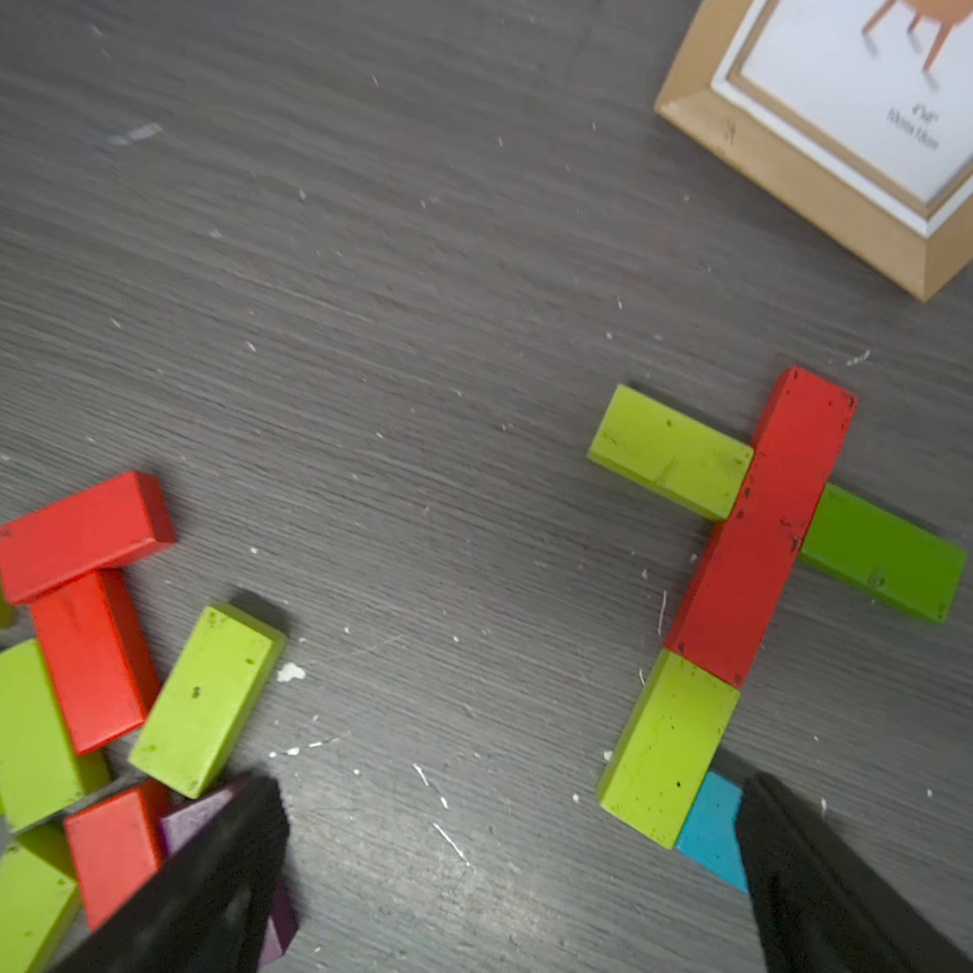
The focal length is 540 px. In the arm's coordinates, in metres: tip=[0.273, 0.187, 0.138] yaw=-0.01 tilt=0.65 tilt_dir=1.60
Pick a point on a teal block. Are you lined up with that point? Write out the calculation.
Teal block: at (711, 829)
Going straight down, the gripper lands at: (533, 687)
Error right in the picture ≈ 0.065 m
Error up in the picture ≈ -0.045 m
Picture right, in the arm's axes = (cos(yaw), sin(yaw)) = (cos(-0.01), sin(-0.01)) = (1.000, -0.010)
Picture up, in the arm's axes = (-sin(yaw), cos(yaw)) = (0.010, 1.000)
Move = error right * picture right + error up * picture up = 0.065 * (1.000, -0.010) + (-0.045) * (0.010, 1.000) = (0.065, -0.046) m
Goal = tip + move = (0.273, 0.187) + (0.065, -0.046) = (0.338, 0.141) m
Distance to move = sqrt(0.065^2 + (-0.046)^2) = 0.080 m
Lined up (within 0.02 m)? 0.080 >= 0.02, so no
